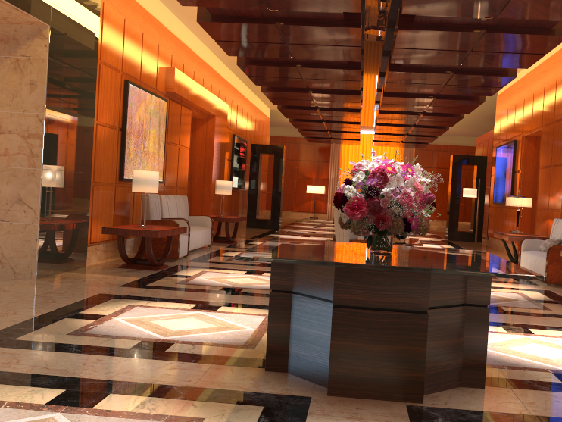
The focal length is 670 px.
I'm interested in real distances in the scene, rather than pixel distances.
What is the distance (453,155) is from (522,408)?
1629cm

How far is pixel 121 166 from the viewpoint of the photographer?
385 inches

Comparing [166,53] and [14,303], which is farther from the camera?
[166,53]

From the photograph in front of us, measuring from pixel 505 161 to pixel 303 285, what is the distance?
12881mm

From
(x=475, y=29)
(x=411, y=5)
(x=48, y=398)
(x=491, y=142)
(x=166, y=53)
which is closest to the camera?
(x=48, y=398)

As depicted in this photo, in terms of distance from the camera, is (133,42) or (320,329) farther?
(133,42)

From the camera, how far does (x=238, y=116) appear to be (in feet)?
61.2

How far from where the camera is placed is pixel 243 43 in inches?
394

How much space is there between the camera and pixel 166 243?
926cm

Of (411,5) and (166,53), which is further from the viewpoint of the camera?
(166,53)

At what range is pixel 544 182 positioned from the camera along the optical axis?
1238cm

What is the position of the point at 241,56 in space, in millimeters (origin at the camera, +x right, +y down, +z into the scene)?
(-648, -2529, 10983)

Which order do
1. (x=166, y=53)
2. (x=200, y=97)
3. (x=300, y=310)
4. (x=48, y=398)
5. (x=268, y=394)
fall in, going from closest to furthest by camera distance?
(x=48, y=398)
(x=268, y=394)
(x=300, y=310)
(x=166, y=53)
(x=200, y=97)

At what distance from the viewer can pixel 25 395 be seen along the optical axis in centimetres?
343

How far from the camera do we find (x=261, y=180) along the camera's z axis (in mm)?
23654

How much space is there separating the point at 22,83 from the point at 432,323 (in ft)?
18.0

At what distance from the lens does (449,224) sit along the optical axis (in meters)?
19.3

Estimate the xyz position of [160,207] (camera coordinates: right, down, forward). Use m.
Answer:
(-1.84, -0.06, 10.30)

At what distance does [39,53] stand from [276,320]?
15.6ft

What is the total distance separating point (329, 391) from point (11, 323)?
2.67 meters

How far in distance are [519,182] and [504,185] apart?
1169 mm

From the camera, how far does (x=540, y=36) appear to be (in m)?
8.45

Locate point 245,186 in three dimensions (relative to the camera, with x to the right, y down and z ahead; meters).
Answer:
(-1.08, -0.73, 20.33)
